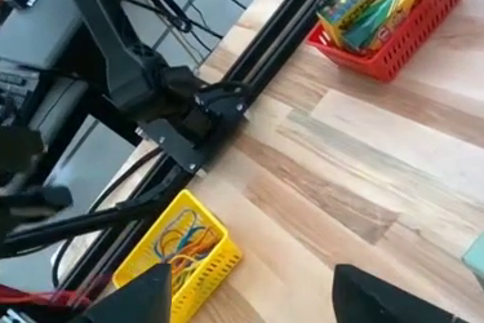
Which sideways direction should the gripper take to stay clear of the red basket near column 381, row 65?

left

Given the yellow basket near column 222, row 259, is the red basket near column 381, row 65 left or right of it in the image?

right

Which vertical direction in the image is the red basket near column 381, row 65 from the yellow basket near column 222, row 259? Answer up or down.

up

